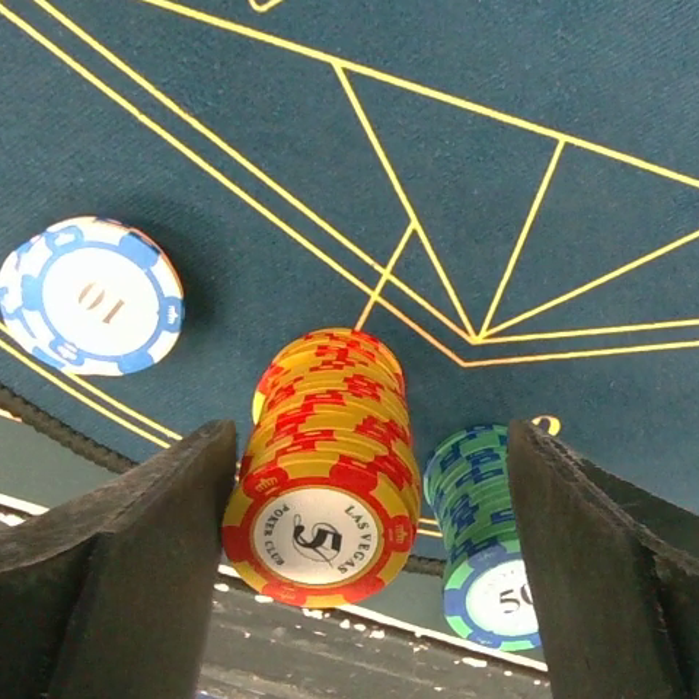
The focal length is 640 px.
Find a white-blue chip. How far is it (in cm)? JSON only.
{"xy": [92, 291], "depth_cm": 15.5}
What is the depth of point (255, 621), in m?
0.241
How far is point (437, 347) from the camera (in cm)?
18.8
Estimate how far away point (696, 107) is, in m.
0.159
